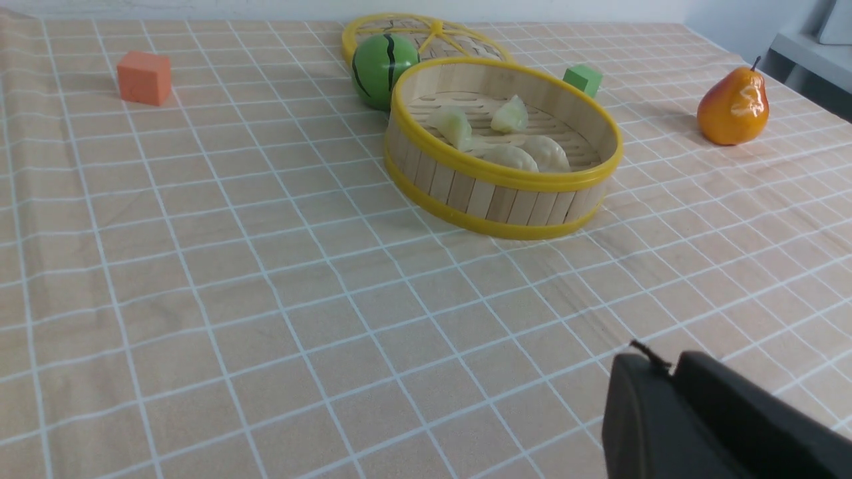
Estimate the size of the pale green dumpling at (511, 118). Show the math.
Real size ~ 3.7 cm
Edges: (499, 131), (524, 105)
Size in the image = sqrt((524 - 499)**2 + (131 - 105)**2) = 36 px
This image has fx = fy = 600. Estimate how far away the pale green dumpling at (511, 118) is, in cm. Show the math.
Distance from the camera = focal length * real size / size in the image = 600 * 3.7 / 36 = 61.7 cm
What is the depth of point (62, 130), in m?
0.511
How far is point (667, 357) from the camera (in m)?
0.454
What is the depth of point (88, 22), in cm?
67.0
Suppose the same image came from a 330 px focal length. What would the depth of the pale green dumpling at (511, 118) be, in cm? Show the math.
Distance from the camera = focal length * real size / size in the image = 330 * 3.7 / 36 = 33.9 cm
